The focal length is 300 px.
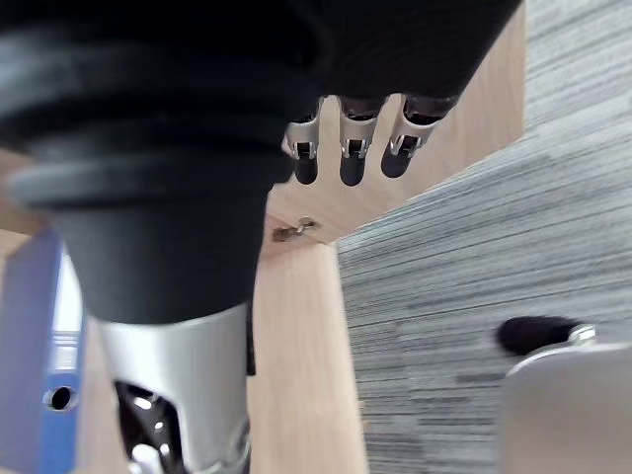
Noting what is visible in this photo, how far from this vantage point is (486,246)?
1.830 ft

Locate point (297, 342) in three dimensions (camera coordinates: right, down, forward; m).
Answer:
(-0.022, 0.211, 0.672)

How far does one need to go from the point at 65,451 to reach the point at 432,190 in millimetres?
713

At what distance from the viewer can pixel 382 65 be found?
2.79 inches

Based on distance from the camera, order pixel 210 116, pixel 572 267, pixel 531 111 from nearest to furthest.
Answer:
pixel 210 116 → pixel 572 267 → pixel 531 111

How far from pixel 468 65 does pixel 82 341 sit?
441 mm

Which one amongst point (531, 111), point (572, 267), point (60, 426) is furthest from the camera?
point (531, 111)

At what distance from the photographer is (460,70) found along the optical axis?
76 millimetres

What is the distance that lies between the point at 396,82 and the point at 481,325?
57.2 centimetres

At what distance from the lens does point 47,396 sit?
0.307 m

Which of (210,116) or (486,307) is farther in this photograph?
(486,307)

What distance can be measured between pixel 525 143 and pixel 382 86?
2.125 feet

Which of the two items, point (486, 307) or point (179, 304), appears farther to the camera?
point (486, 307)

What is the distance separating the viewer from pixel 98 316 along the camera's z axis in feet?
0.212

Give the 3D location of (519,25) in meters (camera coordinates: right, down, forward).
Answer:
(0.251, -0.265, 0.341)

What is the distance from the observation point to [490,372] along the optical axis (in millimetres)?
511

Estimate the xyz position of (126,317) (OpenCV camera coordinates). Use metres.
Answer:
(-0.039, 0.015, 0.064)

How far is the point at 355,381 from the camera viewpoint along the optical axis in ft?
2.086

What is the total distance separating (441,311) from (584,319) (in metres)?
0.209

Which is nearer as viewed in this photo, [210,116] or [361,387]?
[210,116]

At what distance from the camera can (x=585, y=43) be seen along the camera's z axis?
1.770 feet

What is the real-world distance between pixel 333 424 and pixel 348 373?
0.324 ft

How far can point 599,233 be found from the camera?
0.469m
